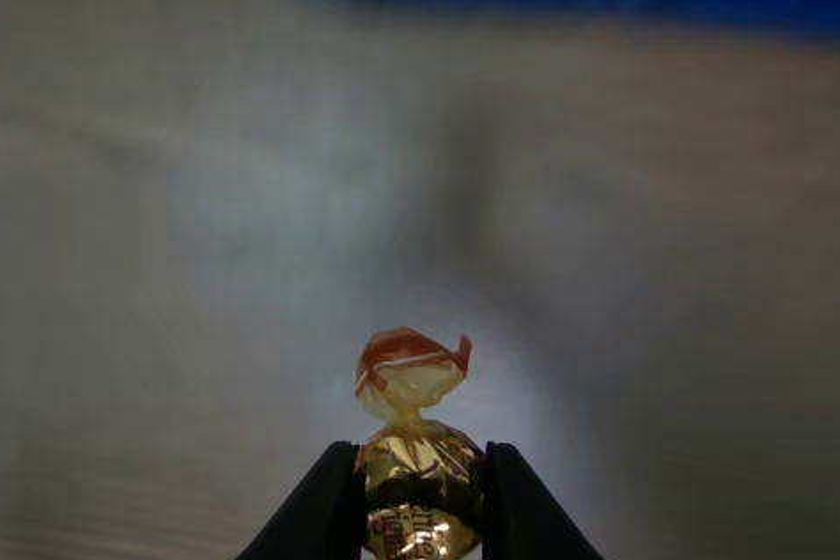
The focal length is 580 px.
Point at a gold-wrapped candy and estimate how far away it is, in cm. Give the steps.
Location: (419, 459)
Endpoints: (360, 450), (481, 450)
Size in the image = 481 - 360 = 121 px
Physical size ≈ 1.8 cm
Distance from the camera = focal length · physical size / size in the image = 580 · 1.8 / 121 = 8.6 cm
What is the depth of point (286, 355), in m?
0.231
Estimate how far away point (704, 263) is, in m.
0.221
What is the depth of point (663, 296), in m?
0.223
